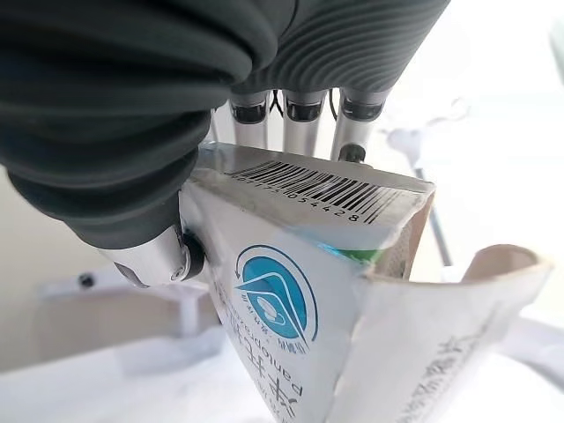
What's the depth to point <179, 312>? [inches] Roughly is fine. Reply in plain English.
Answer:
From the viewpoint of this photo, point <179, 312> is 18 inches away.
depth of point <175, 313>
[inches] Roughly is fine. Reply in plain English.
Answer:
Point <175, 313> lies at roughly 18 inches from the camera.
